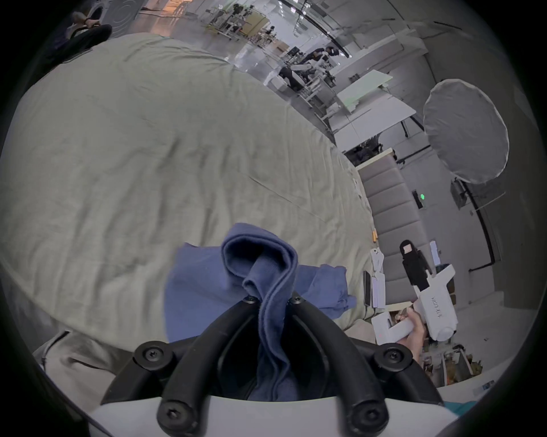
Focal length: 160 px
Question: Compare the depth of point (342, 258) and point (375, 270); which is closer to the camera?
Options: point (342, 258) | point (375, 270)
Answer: point (342, 258)

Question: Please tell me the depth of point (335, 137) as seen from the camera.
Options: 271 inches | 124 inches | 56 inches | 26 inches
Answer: 124 inches

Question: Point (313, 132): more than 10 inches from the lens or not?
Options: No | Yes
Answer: Yes

